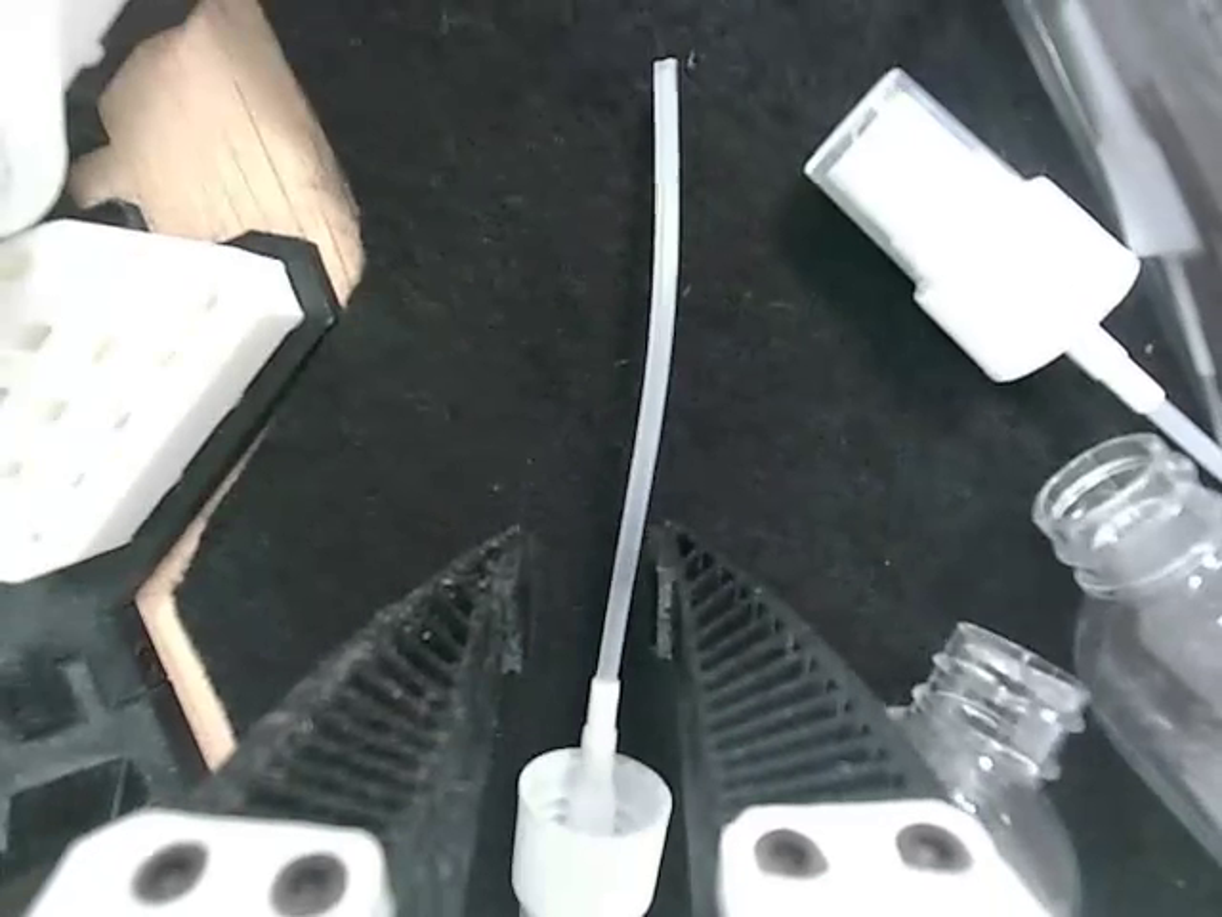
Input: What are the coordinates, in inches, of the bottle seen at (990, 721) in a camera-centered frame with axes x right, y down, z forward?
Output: (2.1, 1.5, 4.7)
